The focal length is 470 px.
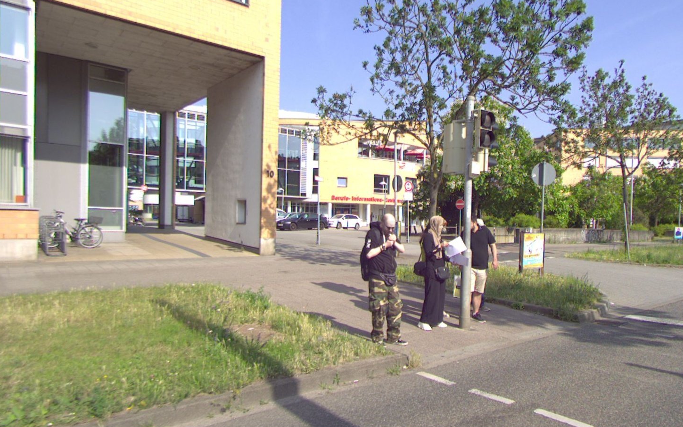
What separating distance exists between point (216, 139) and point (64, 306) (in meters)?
13.0

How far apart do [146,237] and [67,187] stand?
372 centimetres

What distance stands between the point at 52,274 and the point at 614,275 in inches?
572

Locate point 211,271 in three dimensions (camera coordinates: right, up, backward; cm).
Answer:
(-318, -138, -1175)

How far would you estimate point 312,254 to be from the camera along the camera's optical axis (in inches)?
659

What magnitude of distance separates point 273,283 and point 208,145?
37.9 ft

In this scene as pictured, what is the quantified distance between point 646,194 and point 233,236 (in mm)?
51858

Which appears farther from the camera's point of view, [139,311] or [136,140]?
[136,140]

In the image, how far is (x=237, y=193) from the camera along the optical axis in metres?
17.9

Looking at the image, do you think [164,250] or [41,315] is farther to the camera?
[164,250]

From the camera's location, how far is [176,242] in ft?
61.6

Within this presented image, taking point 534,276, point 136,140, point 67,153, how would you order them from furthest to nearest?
point 136,140
point 67,153
point 534,276

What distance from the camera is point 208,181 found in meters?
20.3

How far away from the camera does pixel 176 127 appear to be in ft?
84.5

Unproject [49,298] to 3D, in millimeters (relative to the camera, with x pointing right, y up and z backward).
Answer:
(-4642, -1306, -7816)

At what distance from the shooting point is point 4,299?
758 centimetres

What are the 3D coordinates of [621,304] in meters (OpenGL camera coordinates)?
(5.68, -1.77, -9.08)

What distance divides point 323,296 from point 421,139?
5.57 metres

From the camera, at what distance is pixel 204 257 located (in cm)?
1492

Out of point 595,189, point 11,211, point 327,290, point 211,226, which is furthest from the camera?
point 595,189

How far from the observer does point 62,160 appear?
17185 millimetres

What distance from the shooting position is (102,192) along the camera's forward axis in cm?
1790

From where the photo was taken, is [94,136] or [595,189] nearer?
[94,136]
